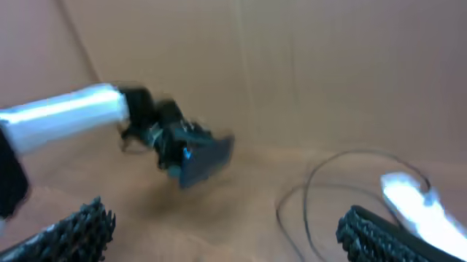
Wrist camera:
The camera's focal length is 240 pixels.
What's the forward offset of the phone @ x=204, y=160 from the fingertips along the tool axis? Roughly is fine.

Estimated 30 cm.

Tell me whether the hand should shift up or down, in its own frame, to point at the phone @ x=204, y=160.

Move down.

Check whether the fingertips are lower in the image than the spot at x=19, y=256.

No.

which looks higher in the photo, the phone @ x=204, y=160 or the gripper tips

In the photo, the phone @ x=204, y=160 appears higher than the gripper tips.

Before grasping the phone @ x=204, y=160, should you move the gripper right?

No

